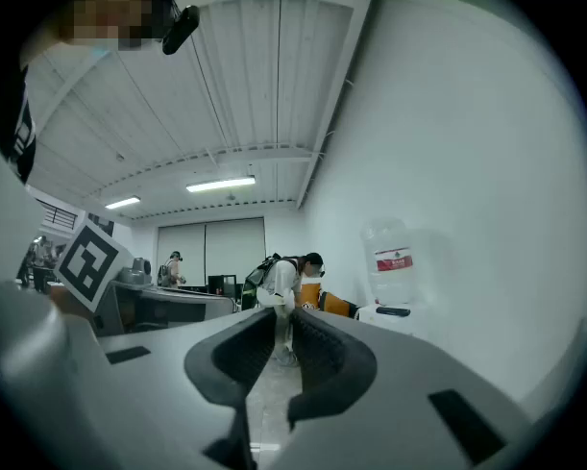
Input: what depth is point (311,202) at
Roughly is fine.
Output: Depth: 286 centimetres.
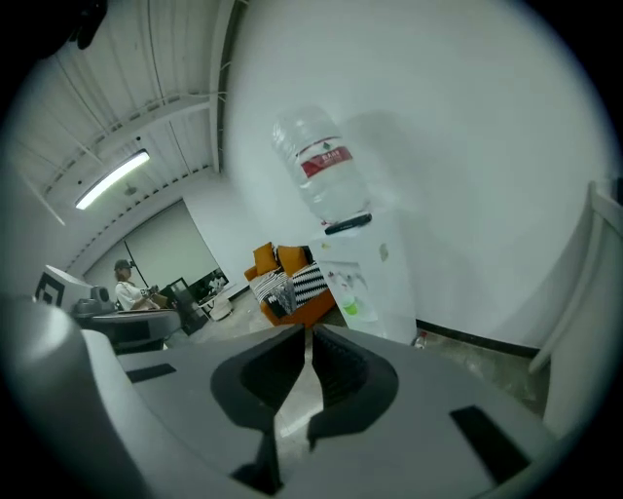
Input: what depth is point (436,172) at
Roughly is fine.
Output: Depth: 39 centimetres.
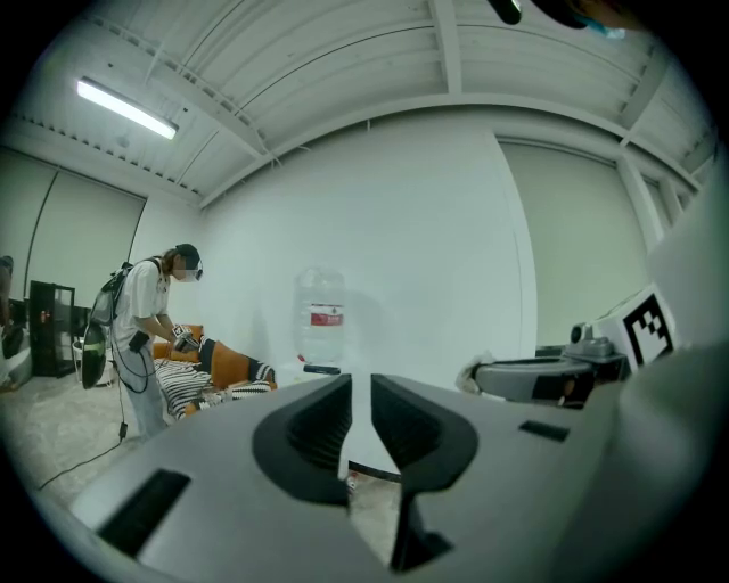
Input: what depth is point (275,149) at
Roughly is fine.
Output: Depth: 132 centimetres.
